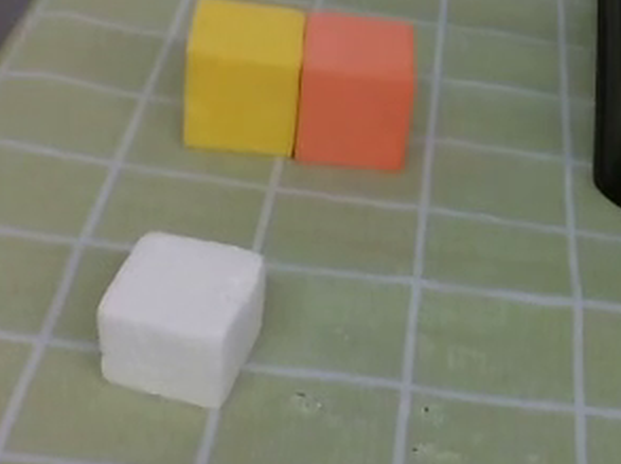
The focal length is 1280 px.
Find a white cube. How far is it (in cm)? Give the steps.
Position in the image: (181, 318)
Edges: (102, 297), (258, 336)
Span in pixels = √((258 − 102)² + (336 − 297)²) = 161 px
True span ≈ 4.3 cm
Depth = focal length × true span / span in pixels = 1280 × 4.3 / 161 = 34.2 cm
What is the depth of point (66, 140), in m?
0.410
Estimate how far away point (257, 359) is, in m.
0.348
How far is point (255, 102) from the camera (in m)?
0.407
